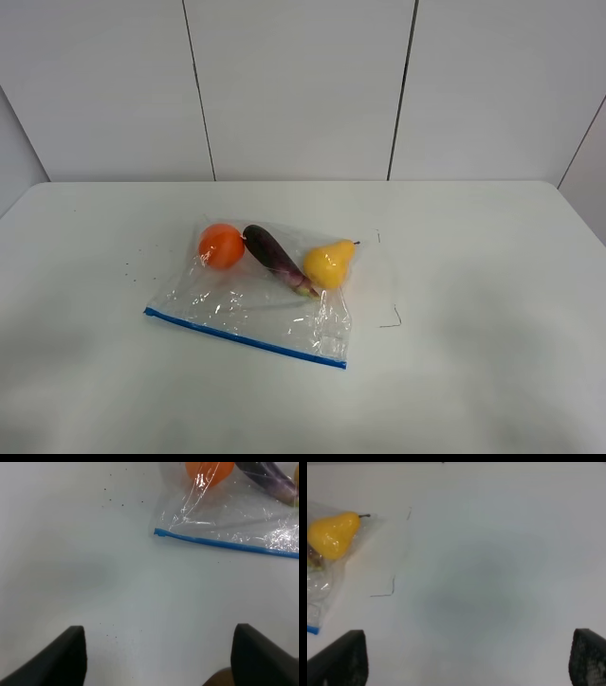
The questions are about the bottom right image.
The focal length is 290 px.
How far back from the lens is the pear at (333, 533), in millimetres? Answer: Approximately 495 mm.
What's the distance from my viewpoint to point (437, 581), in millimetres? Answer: It's about 481 mm away.
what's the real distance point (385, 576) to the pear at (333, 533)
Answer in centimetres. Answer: Close to 11 cm.
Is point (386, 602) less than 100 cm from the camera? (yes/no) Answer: Yes.
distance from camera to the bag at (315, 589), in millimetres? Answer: The depth is 486 mm.
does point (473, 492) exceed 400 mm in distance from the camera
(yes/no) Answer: Yes.
